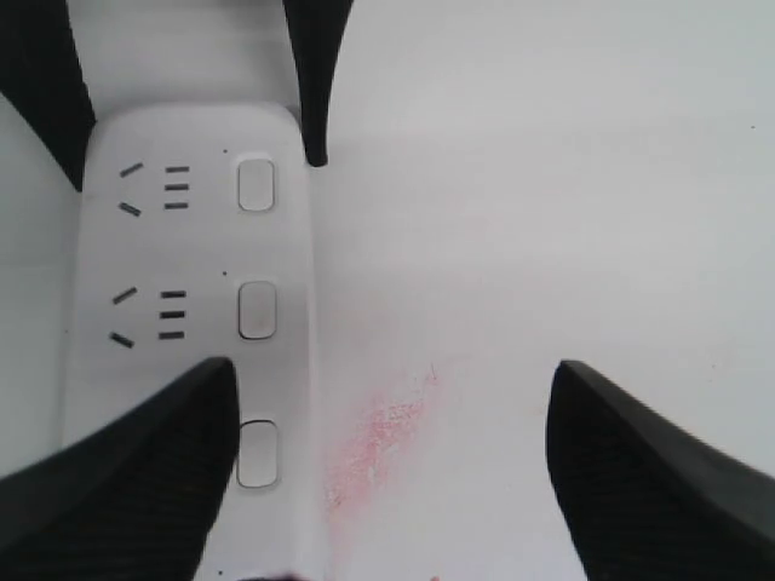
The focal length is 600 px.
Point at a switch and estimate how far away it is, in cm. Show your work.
Position in the image: (256, 452)
Endpoints: (257, 420), (257, 488)
Span in the image = 488 − 420 = 68 px
Actual span ≈ 1.9 cm
Distance from the camera = focal length × actual span / span in the image = 600 × 1.9 / 68 = 16.8 cm
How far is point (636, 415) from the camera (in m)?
0.093
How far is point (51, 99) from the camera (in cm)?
18.5
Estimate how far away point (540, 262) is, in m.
0.225
